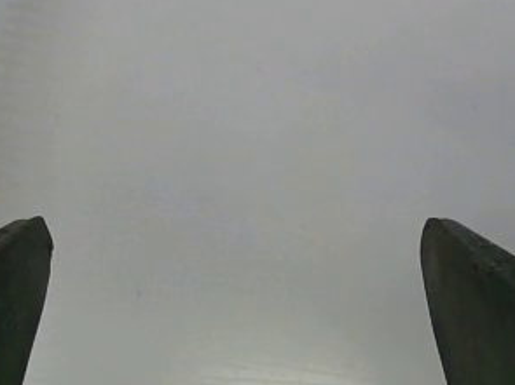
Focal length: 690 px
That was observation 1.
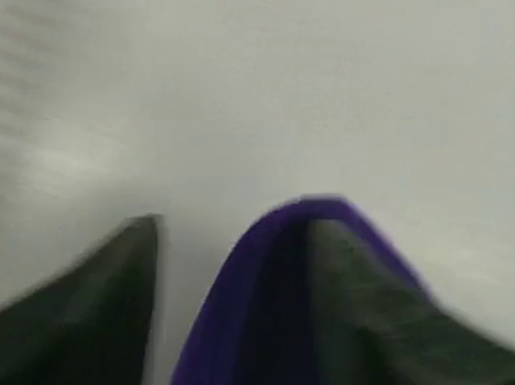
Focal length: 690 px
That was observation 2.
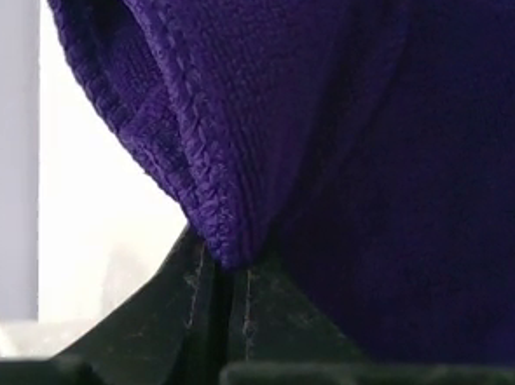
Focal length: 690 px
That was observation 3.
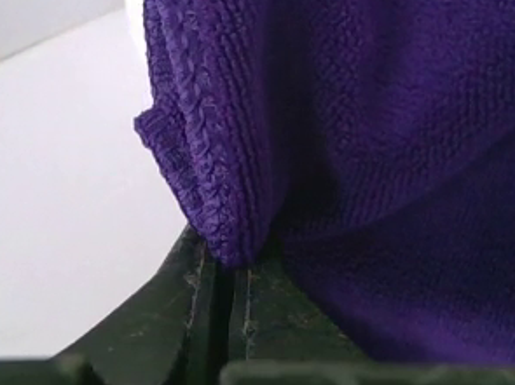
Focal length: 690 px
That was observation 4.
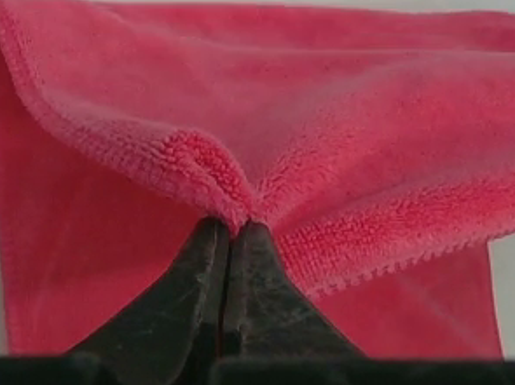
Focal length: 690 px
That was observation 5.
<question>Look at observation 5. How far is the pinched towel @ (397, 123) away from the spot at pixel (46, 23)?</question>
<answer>13.4 cm</answer>
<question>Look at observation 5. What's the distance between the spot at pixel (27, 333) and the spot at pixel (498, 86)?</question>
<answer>19.3 cm</answer>
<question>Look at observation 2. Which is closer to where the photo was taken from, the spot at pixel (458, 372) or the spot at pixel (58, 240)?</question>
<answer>the spot at pixel (458, 372)</answer>
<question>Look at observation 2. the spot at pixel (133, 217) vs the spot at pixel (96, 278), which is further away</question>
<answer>the spot at pixel (133, 217)</answer>
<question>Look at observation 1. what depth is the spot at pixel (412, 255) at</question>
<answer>48.1 cm</answer>
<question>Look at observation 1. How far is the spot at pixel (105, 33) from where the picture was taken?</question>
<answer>46.2 cm</answer>
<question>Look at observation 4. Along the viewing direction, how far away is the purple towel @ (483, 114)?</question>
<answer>12.5 cm</answer>
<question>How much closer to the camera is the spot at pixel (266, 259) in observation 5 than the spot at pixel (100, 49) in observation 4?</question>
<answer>36.9 cm</answer>
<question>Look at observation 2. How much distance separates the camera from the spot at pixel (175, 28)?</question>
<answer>32.8 cm</answer>
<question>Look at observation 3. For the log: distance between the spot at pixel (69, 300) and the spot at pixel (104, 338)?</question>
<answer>55.3 cm</answer>
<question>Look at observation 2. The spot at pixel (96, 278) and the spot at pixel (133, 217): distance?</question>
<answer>21.3 cm</answer>
